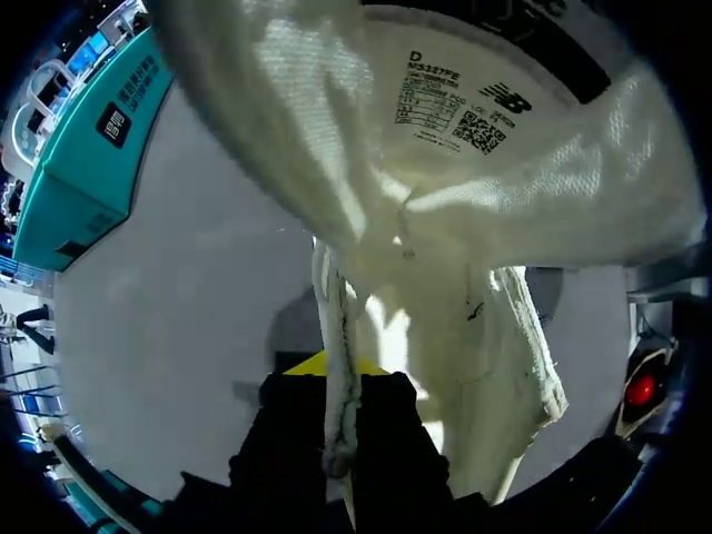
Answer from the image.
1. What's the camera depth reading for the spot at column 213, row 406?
15 cm.
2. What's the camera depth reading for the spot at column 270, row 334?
16 cm.
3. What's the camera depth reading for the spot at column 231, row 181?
18 cm.
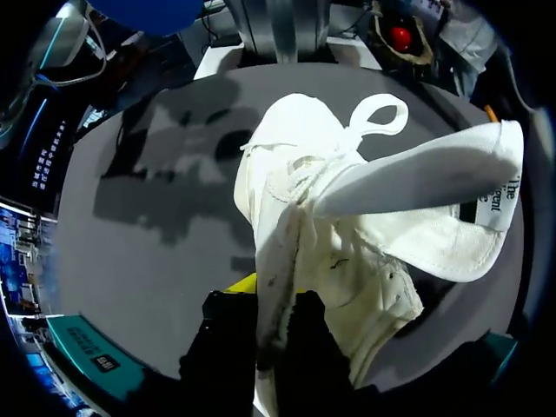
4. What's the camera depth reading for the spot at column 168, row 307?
22 cm.
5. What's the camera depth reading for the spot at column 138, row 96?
156 cm.
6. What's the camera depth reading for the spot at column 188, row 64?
154 cm.
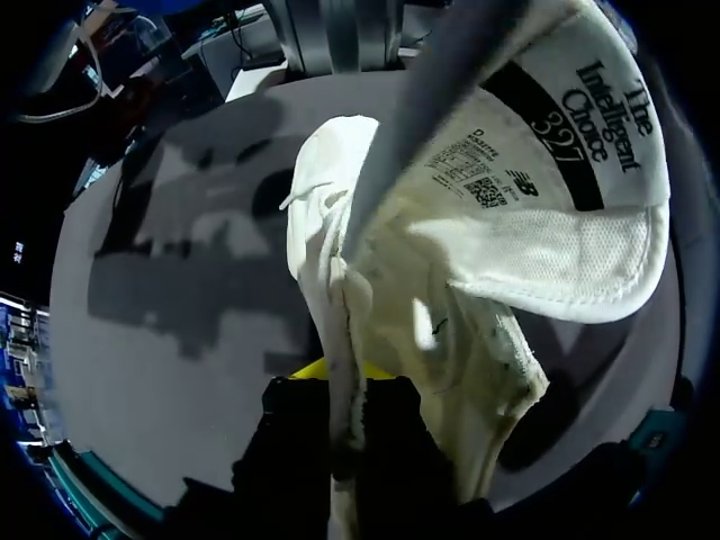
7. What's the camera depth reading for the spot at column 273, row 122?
23 cm.
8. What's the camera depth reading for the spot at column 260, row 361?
17 cm.
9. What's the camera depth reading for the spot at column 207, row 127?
24 cm.
